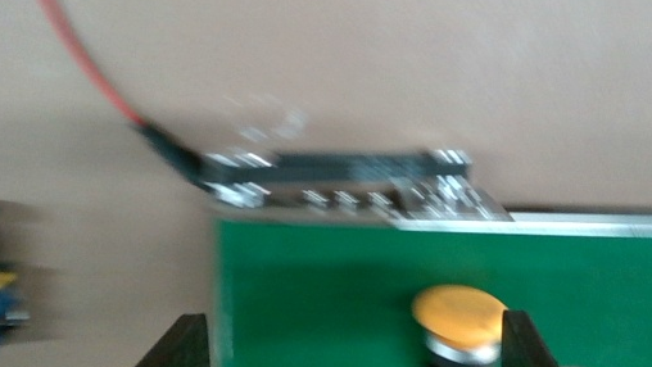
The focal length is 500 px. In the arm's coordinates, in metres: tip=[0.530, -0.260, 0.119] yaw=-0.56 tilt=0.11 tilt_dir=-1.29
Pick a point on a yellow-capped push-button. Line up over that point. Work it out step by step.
Yellow-capped push-button: pixel (457, 336)
Where the gripper would land: (355, 255)
Gap right in the picture ≈ 0.042 m
Gap up in the picture ≈ -0.034 m
Picture right, in the arm's axes = (cos(yaw), sin(yaw)) = (cos(-0.56), sin(-0.56)) = (0.847, -0.531)
Picture up, in the arm's axes = (-sin(yaw), cos(yaw)) = (0.531, 0.847)
Move = gap right · picture right + gap up · picture up = 0.042 · (0.847, -0.531) + (-0.034) · (0.531, 0.847) = (0.018, -0.051) m
Target = tip + move = (0.530, -0.260) + (0.018, -0.051) = (0.548, -0.311) m
Length of the move = √(0.018² + (-0.051)²) = 0.054 m
Lined up to begin with (within 0.02 m)? 0.054 ≥ 0.02, so no
